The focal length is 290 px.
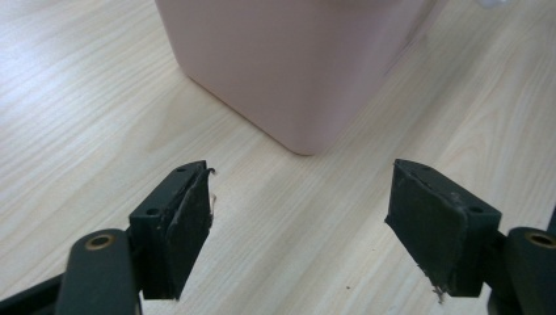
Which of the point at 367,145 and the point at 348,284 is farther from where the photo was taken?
the point at 367,145

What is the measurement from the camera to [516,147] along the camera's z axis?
0.729 feet

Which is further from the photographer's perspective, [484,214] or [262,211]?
[262,211]

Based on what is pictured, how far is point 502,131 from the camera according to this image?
0.229 metres

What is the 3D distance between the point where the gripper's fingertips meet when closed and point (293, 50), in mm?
58

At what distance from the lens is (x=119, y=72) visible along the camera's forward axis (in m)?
0.233

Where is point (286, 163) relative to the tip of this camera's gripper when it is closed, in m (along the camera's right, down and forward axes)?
(-0.004, -0.003, 0.089)

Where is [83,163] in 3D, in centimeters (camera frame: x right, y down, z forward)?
(-13.4, 0.4, 19.4)

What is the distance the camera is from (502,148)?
8.68 inches

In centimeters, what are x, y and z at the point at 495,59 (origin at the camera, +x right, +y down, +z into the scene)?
(20.7, -9.4, 27.0)

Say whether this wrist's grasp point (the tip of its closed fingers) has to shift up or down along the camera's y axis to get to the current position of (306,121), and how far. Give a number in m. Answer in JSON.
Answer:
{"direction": "up", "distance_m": 0.029}

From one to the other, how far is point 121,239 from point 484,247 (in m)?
0.085

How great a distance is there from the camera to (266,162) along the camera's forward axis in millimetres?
202

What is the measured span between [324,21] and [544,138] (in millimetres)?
235

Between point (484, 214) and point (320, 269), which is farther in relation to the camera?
point (320, 269)

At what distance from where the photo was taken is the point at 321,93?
14.5cm

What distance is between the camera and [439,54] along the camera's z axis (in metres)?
0.268

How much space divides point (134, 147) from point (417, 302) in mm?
208

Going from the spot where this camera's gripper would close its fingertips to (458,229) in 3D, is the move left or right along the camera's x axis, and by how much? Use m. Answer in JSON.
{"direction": "right", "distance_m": 0.034}

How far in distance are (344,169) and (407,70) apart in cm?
12.3

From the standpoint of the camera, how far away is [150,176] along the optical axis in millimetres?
192

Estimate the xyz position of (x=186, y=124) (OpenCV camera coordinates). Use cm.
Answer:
(-6.8, -2.5, 21.3)

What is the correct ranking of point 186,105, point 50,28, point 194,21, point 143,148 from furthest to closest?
point 50,28
point 186,105
point 143,148
point 194,21

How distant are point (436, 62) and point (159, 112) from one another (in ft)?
0.812

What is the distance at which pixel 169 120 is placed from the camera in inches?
8.43

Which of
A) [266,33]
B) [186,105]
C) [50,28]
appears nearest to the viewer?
[266,33]

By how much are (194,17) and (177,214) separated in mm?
133
